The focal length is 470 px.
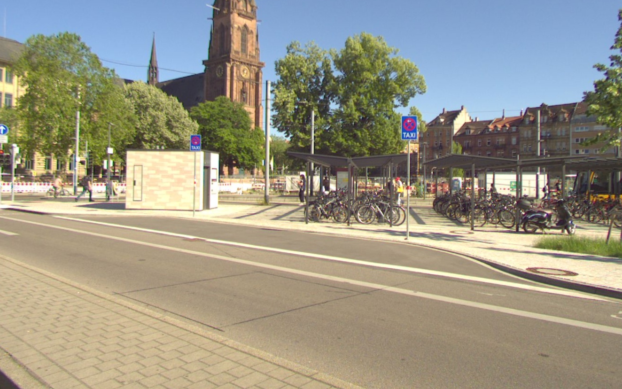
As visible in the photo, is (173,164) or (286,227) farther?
(173,164)

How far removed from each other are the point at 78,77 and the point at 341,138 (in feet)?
117

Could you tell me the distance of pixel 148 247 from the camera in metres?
10.8

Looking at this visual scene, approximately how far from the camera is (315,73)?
67152 millimetres

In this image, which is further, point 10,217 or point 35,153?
point 35,153

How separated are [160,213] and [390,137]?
40320 millimetres

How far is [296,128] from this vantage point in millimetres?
60812

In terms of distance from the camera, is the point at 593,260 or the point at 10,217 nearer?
the point at 593,260

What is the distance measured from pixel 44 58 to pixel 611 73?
7258 centimetres

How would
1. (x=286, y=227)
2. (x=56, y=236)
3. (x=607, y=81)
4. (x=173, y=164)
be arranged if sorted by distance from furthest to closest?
(x=173, y=164), (x=286, y=227), (x=56, y=236), (x=607, y=81)

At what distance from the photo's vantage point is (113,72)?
6567 centimetres

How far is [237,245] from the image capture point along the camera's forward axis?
11.4m

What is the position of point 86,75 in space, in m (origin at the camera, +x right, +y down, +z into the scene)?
(-29.93, -15.39, 62.05)

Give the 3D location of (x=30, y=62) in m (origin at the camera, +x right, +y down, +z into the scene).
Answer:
(-39.48, -18.10, 65.49)

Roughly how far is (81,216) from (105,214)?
1.04m

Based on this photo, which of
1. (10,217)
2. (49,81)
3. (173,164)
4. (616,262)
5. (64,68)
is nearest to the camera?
(616,262)

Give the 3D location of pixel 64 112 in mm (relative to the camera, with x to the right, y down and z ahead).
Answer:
(-31497, -10276, 59906)

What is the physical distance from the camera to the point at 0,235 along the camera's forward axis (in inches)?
493

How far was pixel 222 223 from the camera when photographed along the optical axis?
16.7m

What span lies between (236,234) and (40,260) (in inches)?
233

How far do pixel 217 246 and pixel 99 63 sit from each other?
63007 mm

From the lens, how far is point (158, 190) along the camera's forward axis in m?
22.4

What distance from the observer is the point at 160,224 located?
54.6 feet
